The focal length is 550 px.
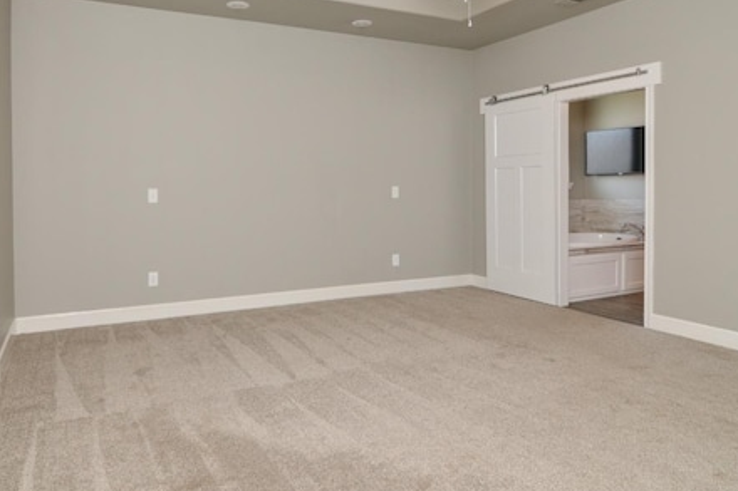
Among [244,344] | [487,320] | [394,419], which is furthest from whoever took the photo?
[487,320]

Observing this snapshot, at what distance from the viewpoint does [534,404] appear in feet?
10.1

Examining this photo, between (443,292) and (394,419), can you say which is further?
(443,292)

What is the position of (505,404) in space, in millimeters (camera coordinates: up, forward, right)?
(-836, 3077, 713)

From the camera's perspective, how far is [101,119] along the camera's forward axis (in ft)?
14.4

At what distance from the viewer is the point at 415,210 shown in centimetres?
611

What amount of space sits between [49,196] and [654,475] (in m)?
4.36

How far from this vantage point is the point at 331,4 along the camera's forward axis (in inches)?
179

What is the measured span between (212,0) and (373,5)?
137 cm

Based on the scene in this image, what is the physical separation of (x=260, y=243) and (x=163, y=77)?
69.0 inches

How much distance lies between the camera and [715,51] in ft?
13.6

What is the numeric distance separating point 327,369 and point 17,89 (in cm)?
326

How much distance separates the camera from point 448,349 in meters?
4.05

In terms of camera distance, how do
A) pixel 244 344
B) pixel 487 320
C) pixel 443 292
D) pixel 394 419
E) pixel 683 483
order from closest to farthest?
1. pixel 683 483
2. pixel 394 419
3. pixel 244 344
4. pixel 487 320
5. pixel 443 292

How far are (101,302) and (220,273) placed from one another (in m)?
1.04

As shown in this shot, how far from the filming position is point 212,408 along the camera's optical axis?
2.92 meters

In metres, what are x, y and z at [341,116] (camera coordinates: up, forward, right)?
(1.33, 5.56, -0.29)

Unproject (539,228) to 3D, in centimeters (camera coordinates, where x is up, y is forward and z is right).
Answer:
(18, 561, 166)

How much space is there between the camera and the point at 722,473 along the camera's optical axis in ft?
7.92

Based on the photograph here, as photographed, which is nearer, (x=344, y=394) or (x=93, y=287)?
(x=344, y=394)

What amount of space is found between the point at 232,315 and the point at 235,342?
832 mm

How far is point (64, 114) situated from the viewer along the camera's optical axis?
4256 millimetres

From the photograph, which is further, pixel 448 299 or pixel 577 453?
pixel 448 299
